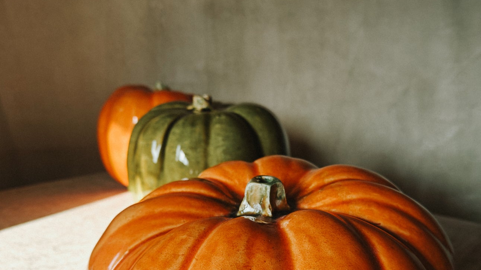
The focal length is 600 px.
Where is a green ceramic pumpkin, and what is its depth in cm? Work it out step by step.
Location: (198, 140)
Edges: (127, 156), (279, 122)
Size in the image = sqrt((279 - 127)^2 + (156 - 122)^2) = 156 px
True size ≈ 19.4 cm
Depth = focal length * true size / size in the image = 600 * 19.4 / 156 = 74.6 cm
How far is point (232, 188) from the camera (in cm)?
47.2
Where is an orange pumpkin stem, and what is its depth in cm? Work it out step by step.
Location: (264, 198)
Edges: (237, 215), (283, 186)
Size in the image = sqrt((283 - 237)^2 + (215 - 186)^2) = 54 px
True size ≈ 3.7 cm
Depth = focal length * true size / size in the image = 600 * 3.7 / 54 = 41.1 cm
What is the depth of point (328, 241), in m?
0.360
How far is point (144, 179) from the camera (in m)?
0.742
